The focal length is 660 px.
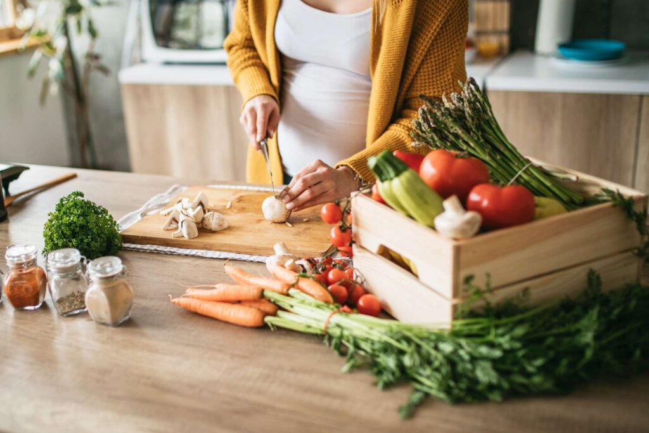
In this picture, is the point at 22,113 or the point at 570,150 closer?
the point at 570,150

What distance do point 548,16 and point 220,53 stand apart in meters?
1.55

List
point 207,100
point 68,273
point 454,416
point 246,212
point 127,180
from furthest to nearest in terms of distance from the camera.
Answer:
point 207,100 > point 127,180 > point 246,212 > point 68,273 > point 454,416

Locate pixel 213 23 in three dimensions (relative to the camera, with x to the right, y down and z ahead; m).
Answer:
(-0.54, -0.93, 3.20)

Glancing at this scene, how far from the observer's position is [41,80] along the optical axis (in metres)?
3.90

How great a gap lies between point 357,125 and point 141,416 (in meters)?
1.17

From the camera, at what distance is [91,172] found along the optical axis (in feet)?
6.77

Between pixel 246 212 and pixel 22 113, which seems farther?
pixel 22 113

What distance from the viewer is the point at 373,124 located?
1.79 metres

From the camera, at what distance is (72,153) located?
13.8 feet

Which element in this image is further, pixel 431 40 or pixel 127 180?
pixel 127 180

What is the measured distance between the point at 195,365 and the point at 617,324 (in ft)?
2.13

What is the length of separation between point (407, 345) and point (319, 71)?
43.9 inches

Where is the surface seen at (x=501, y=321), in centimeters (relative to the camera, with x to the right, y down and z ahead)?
(25, 15, 94)

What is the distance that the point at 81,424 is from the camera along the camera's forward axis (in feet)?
3.02

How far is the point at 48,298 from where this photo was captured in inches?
50.6

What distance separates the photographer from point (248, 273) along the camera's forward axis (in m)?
1.31

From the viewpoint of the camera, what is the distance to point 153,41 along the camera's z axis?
3285mm

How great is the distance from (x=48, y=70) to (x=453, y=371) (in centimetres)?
370

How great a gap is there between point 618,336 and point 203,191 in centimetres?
118

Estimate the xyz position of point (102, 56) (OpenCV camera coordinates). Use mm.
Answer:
(-1312, -946, 3902)

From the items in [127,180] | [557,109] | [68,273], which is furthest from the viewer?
[557,109]

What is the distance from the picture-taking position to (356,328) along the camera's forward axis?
3.40 feet
